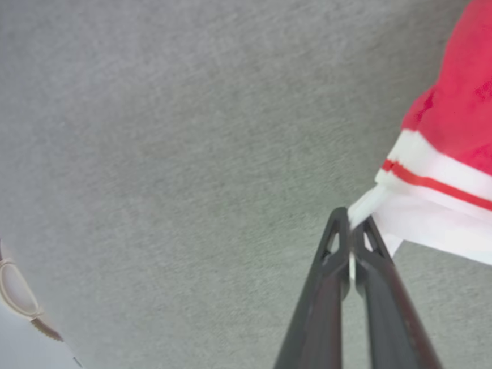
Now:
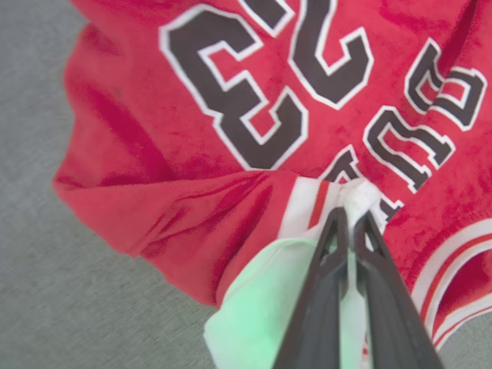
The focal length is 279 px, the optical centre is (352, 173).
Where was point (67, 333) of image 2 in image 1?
[349, 83]
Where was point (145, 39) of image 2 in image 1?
out of view
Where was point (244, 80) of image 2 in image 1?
out of view
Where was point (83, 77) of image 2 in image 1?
out of view
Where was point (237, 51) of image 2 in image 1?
out of view
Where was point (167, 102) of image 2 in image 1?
out of view
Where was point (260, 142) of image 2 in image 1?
out of view
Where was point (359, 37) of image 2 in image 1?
out of view
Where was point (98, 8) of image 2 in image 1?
out of view
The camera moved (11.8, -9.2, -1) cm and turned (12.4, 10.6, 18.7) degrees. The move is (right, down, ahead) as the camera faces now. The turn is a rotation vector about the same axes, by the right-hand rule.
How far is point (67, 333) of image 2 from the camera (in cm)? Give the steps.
Match in image 1: (349, 83)
Lens distortion: too large to triangulate
Depth by eye ≈ 13.7 cm
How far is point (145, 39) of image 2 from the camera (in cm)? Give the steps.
Match in image 1: out of view, so can't triangulate
Depth by eye ≈ 12.9 cm
